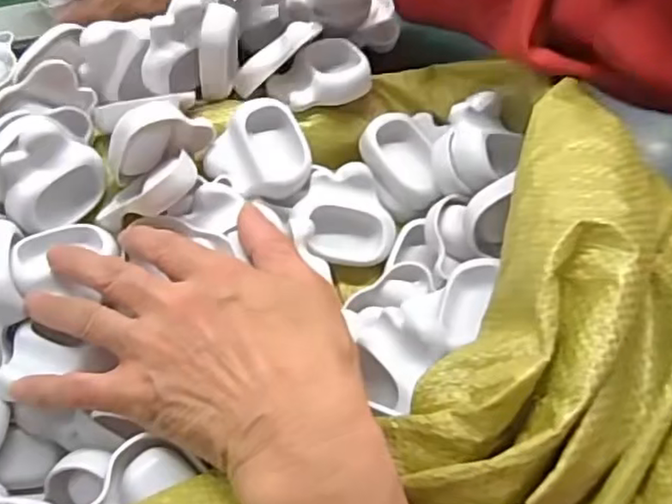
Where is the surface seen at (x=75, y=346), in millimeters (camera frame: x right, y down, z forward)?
(-127, 46, 288)

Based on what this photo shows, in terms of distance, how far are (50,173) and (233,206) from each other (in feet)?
0.348

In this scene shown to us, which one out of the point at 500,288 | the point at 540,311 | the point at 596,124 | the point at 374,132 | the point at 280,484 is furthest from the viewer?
the point at 374,132

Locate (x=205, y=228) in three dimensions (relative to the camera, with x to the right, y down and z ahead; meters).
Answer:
(-0.076, -0.013, 0.353)

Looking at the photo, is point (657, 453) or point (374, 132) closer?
point (657, 453)

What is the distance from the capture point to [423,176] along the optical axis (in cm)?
39.2

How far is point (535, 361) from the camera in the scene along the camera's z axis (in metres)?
0.246

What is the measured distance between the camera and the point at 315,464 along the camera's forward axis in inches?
8.82

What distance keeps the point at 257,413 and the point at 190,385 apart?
0.032 meters

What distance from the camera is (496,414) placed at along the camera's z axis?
242 mm

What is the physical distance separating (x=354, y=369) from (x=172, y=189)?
148 millimetres

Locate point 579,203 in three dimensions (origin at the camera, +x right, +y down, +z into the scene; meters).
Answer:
(0.095, -0.019, 0.276)

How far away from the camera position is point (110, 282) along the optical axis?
0.276 m

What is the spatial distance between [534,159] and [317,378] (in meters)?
0.146

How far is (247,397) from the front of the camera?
0.237 meters

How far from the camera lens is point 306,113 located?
1.313 feet

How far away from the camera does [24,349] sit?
0.293m

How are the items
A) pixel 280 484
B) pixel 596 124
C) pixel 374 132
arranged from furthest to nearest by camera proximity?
pixel 374 132, pixel 596 124, pixel 280 484

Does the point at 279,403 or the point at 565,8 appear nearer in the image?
the point at 279,403

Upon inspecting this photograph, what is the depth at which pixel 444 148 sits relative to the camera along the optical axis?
384 mm

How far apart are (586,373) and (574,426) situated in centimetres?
1.9

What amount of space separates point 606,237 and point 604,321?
34 millimetres

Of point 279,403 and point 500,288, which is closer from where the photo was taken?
point 279,403
